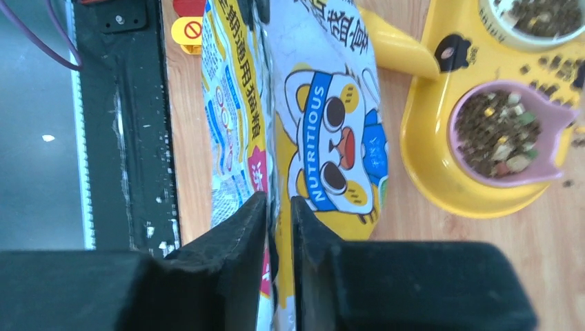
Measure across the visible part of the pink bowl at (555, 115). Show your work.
Actual span ≈ 12.7 cm
Edges: (495, 186), (522, 83)
Span in the image = sqrt((522 - 495)^2 + (186 - 83)^2) = 106 px
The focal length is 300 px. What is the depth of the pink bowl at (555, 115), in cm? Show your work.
Depth = focal length * actual span / span in the image = 300 * 12.7 / 106 = 35.9 cm
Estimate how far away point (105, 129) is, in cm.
41.3
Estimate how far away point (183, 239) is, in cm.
40.4
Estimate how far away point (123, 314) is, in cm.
3.1
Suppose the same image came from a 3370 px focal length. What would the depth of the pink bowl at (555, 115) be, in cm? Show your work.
Depth = focal length * actual span / span in the image = 3370 * 12.7 / 106 = 403.8 cm
